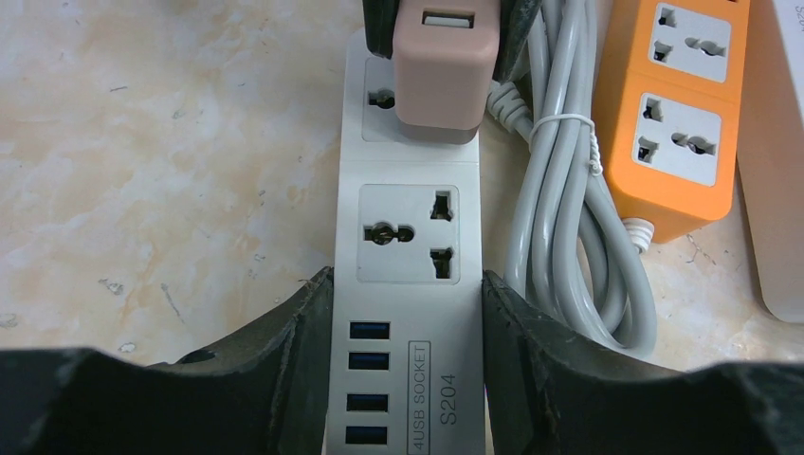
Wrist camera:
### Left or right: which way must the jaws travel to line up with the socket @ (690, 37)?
From what I can see, right.

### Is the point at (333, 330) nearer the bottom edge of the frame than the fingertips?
Yes.

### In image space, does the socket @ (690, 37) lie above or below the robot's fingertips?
The socket @ (690, 37) appears above the robot's fingertips in the photo.

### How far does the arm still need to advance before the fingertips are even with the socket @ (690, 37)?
I'd say 9.4cm.

